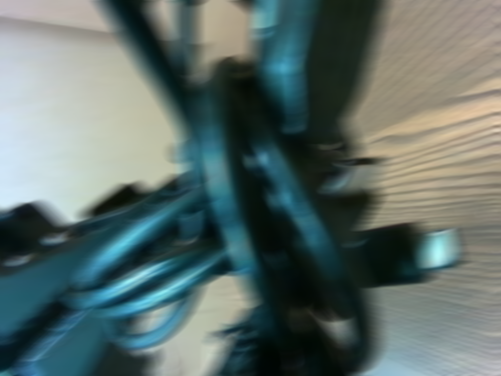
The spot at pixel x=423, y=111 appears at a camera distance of 235 millimeters.
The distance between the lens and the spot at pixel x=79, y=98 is 903 millimeters.
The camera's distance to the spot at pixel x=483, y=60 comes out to 190 millimeters.
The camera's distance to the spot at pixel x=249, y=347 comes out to 72 millimeters.
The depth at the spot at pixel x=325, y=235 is 75 millimeters.
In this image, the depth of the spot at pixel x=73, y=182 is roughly 885 millimeters.
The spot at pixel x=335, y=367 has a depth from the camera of 63 millimeters.
